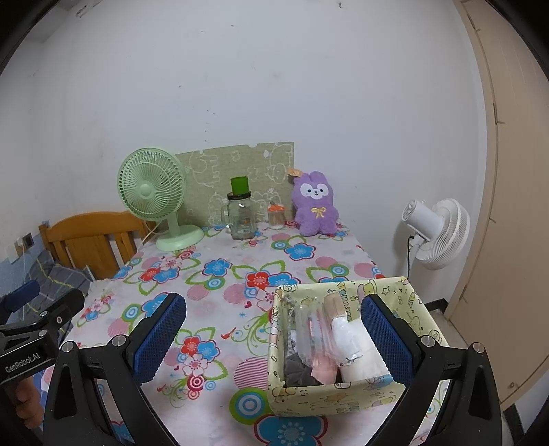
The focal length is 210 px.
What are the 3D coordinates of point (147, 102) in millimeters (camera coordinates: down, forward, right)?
(-492, 567, -467)

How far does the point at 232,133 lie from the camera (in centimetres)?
65.0

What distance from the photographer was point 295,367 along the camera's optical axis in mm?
197

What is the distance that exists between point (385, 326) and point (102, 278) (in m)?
1.231

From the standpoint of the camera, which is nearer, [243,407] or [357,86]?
[243,407]

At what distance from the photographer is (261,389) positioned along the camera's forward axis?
0.742 feet

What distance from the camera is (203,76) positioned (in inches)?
21.67

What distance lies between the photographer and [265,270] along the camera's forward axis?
19.34 inches

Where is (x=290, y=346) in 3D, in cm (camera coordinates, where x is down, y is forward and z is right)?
(13.5, 23.2, 2.1)

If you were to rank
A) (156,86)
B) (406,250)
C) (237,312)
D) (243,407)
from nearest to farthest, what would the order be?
(243,407) < (237,312) < (156,86) < (406,250)

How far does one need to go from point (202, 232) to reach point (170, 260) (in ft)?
0.556

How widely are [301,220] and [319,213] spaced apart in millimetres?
61

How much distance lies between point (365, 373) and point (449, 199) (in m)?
0.773

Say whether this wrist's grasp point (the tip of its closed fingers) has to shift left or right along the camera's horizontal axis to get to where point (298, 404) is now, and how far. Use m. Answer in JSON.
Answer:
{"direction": "right", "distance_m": 0.022}

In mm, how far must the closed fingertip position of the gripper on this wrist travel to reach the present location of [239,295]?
304

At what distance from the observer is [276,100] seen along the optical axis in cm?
60.5

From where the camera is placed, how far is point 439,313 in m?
1.050

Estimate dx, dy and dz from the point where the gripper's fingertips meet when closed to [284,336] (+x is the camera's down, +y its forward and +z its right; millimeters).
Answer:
(85, 104, 13)

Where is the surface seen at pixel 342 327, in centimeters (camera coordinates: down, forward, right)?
(10.4, 21.4, 7.8)

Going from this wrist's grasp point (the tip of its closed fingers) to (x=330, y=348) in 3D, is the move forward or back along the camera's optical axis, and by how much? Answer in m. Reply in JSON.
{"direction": "forward", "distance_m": 0.071}

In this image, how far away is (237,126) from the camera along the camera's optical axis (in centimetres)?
64.0

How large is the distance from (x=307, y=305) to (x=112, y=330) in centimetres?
38.6

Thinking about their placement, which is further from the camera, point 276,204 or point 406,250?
point 406,250

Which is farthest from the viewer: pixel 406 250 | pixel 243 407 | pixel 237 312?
pixel 406 250

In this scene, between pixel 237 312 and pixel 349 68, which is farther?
pixel 349 68

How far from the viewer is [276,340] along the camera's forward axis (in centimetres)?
19.8

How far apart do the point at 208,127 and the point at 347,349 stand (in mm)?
726
